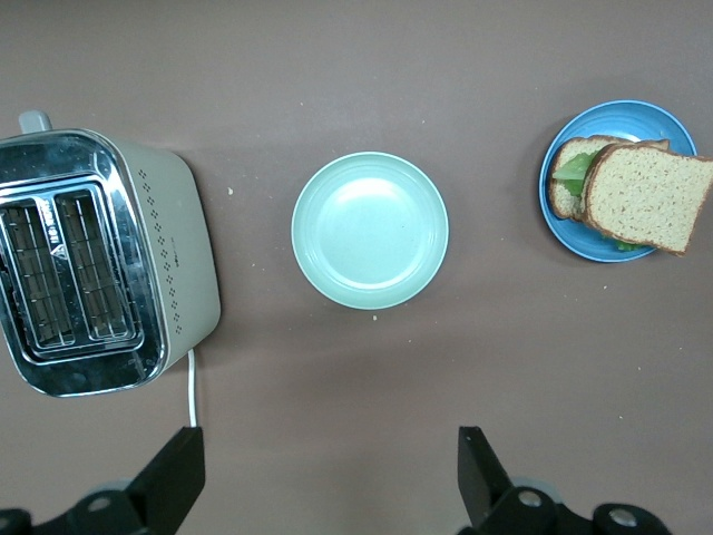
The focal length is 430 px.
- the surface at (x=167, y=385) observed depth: 23.8 inches
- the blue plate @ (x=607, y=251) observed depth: 21.8 inches
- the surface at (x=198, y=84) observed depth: 21.3 inches
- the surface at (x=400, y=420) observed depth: 24.1 inches
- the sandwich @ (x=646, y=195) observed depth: 19.6 inches
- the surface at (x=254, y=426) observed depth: 24.2 inches
